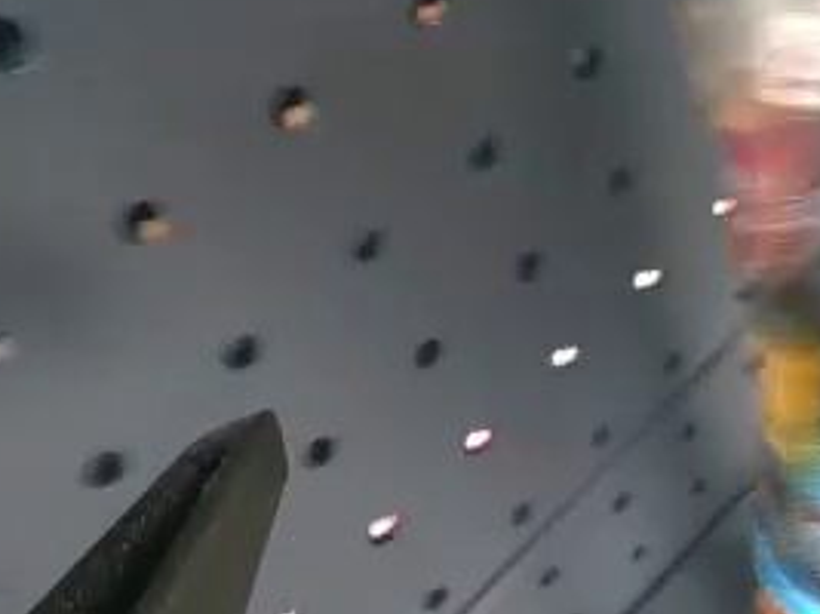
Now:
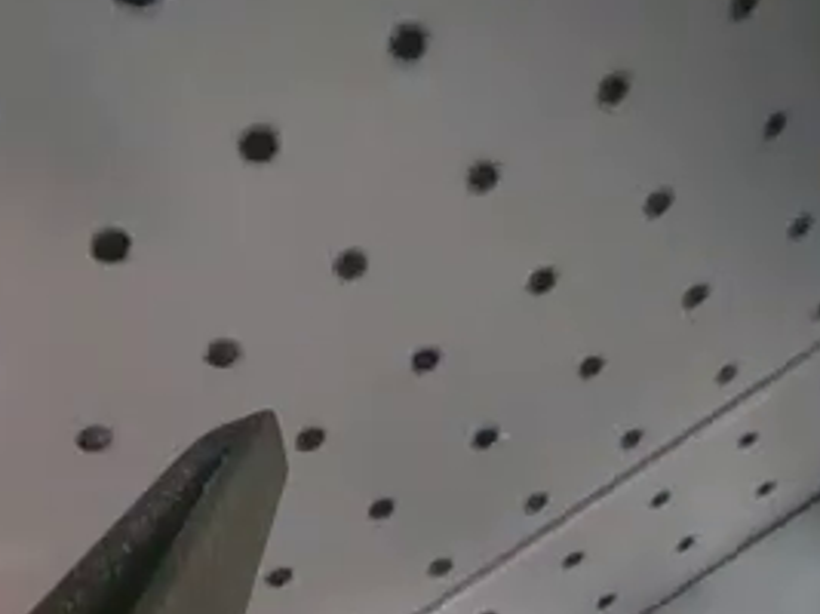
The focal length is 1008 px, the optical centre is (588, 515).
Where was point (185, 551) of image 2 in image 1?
on the gripper
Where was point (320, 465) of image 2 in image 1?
out of view
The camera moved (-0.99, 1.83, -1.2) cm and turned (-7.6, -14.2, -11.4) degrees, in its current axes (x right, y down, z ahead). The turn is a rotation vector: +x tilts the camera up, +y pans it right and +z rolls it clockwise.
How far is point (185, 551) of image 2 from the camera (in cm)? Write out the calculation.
In image 1: it moves with the camera, so can't triangulate
Depth ≈ 10.0 cm
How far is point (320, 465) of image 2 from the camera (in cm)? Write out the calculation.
In image 1: out of view, so can't triangulate
Depth ≈ 18.1 cm
